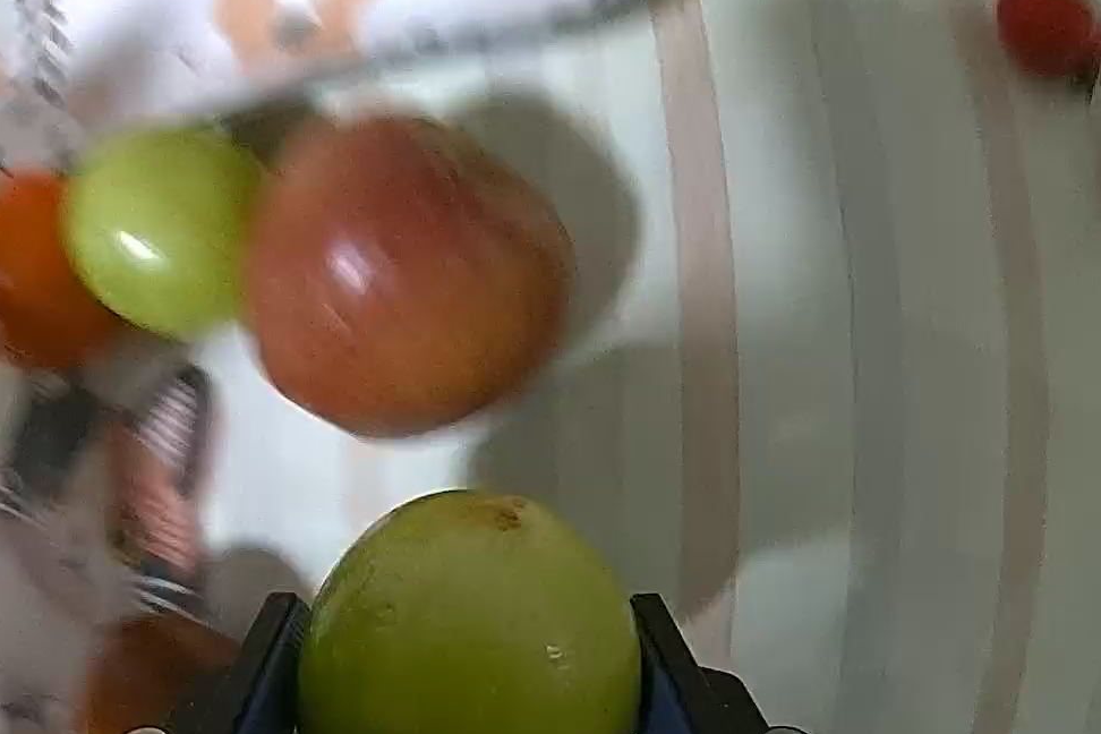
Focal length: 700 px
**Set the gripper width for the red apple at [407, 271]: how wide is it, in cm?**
The breadth of the red apple at [407, 271] is about 6 cm.

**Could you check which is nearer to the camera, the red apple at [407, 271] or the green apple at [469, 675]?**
The nearer to the camera, of the red apple at [407, 271] and the green apple at [469, 675], is the green apple.

